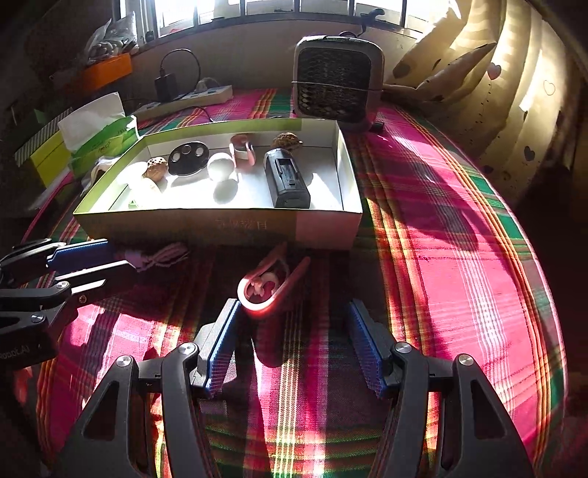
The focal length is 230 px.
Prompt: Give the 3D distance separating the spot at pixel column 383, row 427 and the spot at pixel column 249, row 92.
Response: 60.0 centimetres

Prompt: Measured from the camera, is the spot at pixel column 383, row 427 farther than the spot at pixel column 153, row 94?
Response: nope

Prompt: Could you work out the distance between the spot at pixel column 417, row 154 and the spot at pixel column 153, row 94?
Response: 71.9 centimetres

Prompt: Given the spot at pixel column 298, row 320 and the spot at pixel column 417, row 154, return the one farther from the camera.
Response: the spot at pixel column 417, row 154

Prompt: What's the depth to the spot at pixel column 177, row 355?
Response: 7.0 centimetres

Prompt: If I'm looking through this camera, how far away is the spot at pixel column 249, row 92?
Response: 43.8 centimetres

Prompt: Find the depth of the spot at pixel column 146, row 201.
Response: 16.9 centimetres

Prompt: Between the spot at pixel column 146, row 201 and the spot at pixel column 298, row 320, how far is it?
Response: 16.3 centimetres

